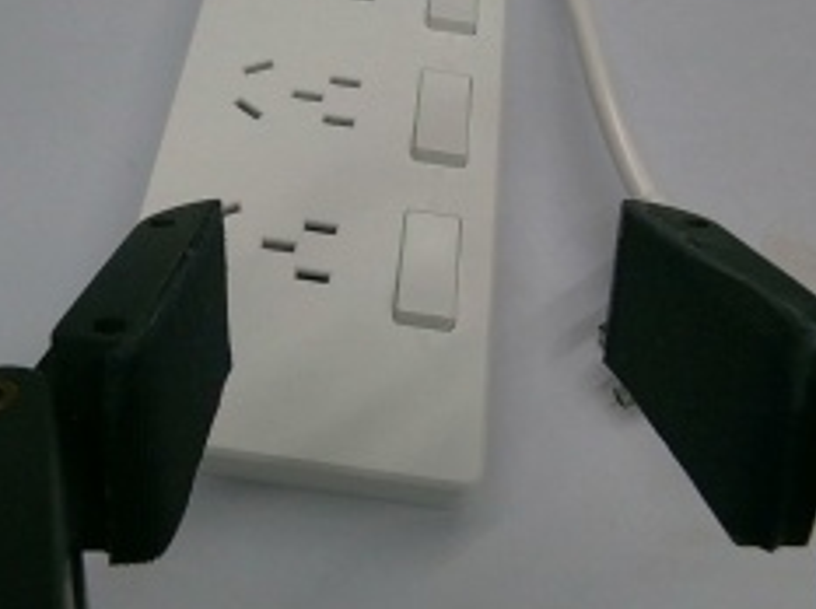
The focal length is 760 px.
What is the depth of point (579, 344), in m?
0.20
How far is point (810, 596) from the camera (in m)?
0.18
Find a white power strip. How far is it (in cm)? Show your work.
Location: (330, 131)
Edge pixels: (158, 154), (494, 169)
Span in pixels = sqrt((494 - 158)^2 + (169 - 154)^2) = 336 px
Actual span: about 8.3 cm
Distance from the camera = focal length * actual span / span in pixels = 760 * 8.3 / 336 = 18.8 cm
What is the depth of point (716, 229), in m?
0.10
